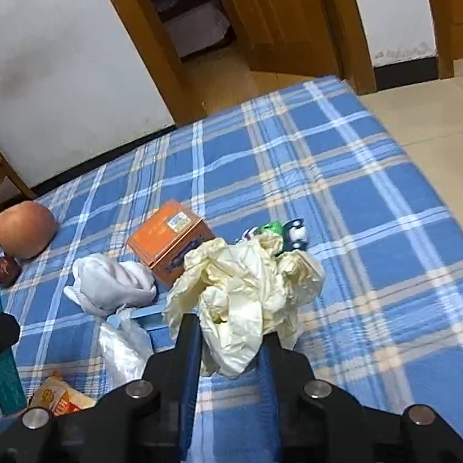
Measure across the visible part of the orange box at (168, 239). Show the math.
True size ≈ 4.5 cm
Endpoints: (146, 265), (193, 212)
Apparent size = √((193 − 146)² + (265 − 212)²) = 71 px
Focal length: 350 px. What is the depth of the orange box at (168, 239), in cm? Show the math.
Distance = focal length × true size / apparent size = 350 × 4.5 / 71 = 22.2 cm
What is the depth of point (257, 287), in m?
0.127
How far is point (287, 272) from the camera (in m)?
0.132
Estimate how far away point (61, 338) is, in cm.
26.1
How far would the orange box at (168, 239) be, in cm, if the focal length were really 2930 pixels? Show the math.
Distance = focal length × true size / apparent size = 2930 × 4.5 / 71 = 185.7 cm
